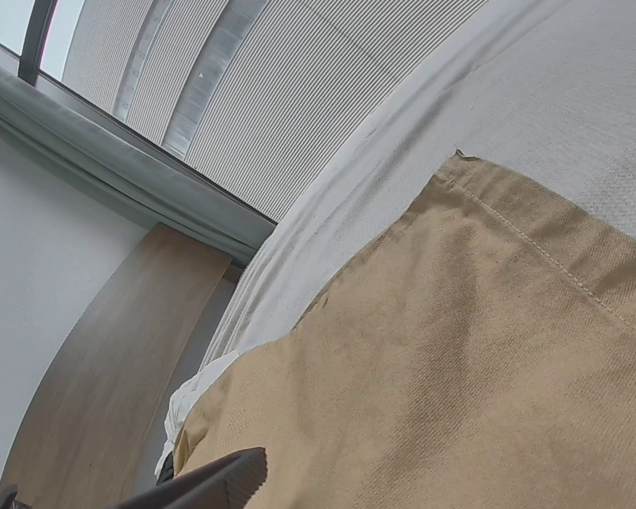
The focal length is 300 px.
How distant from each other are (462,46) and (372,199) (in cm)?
35.6

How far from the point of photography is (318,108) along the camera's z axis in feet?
3.603

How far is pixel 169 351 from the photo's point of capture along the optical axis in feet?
3.368

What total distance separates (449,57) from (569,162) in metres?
0.466

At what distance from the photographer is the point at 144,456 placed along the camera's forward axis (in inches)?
30.12

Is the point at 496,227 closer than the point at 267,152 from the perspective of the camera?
Yes

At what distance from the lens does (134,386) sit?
88.7 centimetres

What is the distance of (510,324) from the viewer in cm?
7.3

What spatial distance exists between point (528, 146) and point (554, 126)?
0.017 metres

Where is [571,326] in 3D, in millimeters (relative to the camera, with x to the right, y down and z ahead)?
(66, 17, 57)

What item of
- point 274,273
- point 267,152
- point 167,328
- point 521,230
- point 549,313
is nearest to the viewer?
point 549,313

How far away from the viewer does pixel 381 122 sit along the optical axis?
57.3 cm

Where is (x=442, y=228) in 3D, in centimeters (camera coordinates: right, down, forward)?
(6.1, -1.4, 14.0)

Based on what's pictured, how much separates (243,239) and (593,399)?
1384 millimetres

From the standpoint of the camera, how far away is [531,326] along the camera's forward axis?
68 mm

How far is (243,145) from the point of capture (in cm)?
124.1

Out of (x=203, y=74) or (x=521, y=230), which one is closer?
(x=521, y=230)

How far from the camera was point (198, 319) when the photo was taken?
3.833ft

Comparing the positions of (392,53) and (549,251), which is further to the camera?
(392,53)

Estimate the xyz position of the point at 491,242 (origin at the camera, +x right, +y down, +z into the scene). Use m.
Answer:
(0.067, -0.007, 0.104)

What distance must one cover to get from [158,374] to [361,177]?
967 millimetres

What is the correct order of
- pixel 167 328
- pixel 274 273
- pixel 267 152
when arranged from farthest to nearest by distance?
pixel 267 152, pixel 167 328, pixel 274 273

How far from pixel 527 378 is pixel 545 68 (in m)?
0.211
